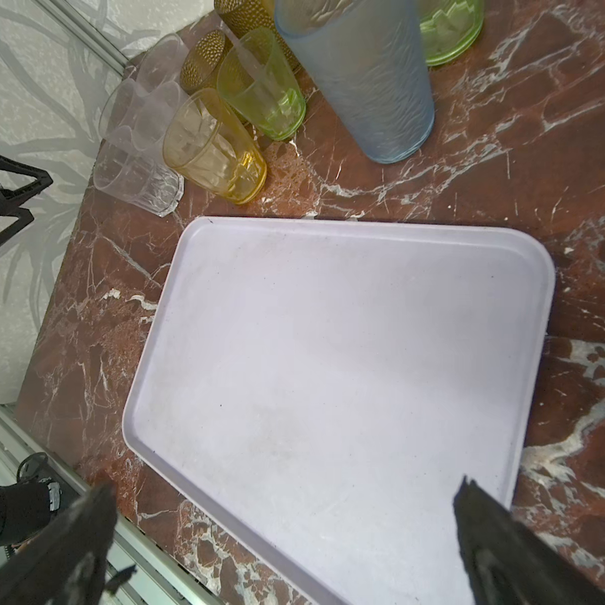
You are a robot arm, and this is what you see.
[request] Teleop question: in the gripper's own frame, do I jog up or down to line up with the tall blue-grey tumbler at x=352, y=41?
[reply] You'd move up.
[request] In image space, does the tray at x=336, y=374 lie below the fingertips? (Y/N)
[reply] N.
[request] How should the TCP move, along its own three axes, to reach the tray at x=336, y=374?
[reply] Move the gripper 0.049 m right, 0.090 m down and 0.169 m forward.
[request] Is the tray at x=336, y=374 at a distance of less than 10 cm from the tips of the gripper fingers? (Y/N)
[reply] N
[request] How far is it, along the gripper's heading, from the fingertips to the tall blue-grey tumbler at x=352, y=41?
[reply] I'd say 0.188 m.
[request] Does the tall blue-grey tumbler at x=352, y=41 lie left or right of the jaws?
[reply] Right for the tall blue-grey tumbler at x=352, y=41.
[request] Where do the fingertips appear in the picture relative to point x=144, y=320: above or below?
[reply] In the picture, the fingertips are below point x=144, y=320.
